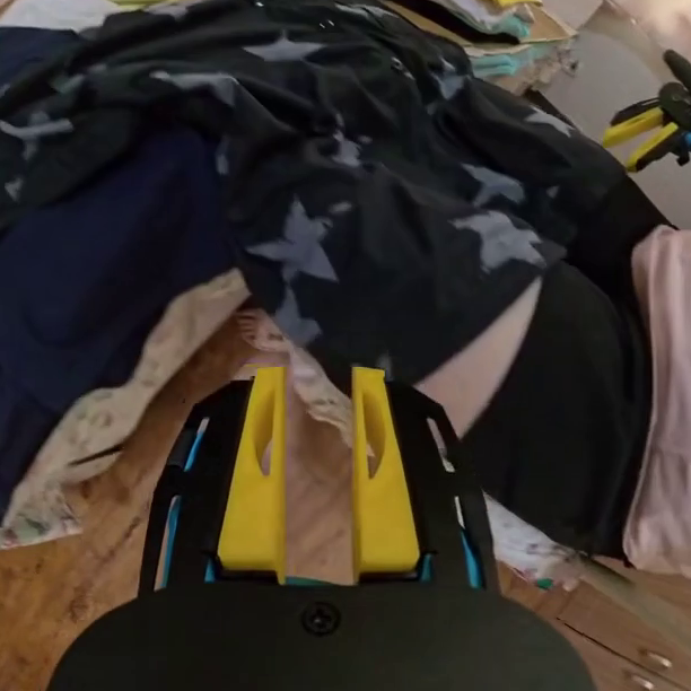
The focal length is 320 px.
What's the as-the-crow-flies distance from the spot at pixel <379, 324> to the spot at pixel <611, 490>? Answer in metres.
0.240 m.

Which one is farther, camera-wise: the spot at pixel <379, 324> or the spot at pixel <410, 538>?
The spot at pixel <379, 324>.

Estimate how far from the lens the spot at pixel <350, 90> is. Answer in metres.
0.255 m.

